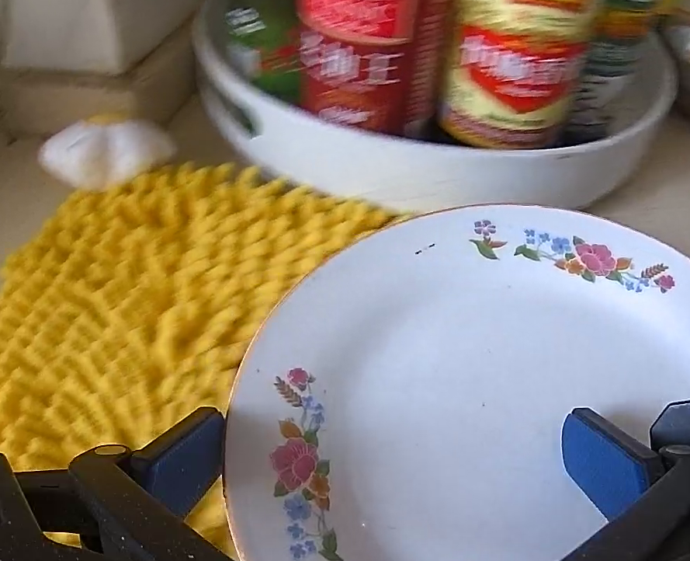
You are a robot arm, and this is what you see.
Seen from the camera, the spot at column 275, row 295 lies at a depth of 10 inches.
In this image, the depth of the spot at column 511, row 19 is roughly 8 inches.
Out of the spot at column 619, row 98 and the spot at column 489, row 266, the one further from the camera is the spot at column 619, row 98.
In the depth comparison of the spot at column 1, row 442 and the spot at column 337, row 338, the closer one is the spot at column 337, row 338.
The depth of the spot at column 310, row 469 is 6 inches.
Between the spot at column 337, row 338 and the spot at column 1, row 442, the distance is 6 inches.
